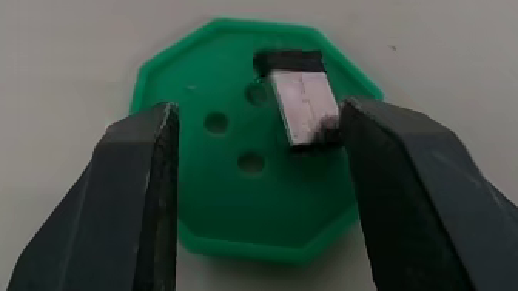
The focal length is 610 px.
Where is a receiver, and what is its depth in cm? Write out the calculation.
Position in the image: (304, 110)
Endpoints: (278, 104), (331, 87)
Size in pixels = √((331 − 278)² + (104 − 87)²) = 56 px
True size ≈ 1.0 cm
Depth = focal length × true size ÷ size in pixels = 610 × 1.0 ÷ 56 = 10.9 cm
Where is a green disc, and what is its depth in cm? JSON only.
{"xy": [250, 153], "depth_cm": 10.7}
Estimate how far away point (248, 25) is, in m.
0.12
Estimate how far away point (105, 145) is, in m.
0.07
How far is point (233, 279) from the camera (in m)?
0.10
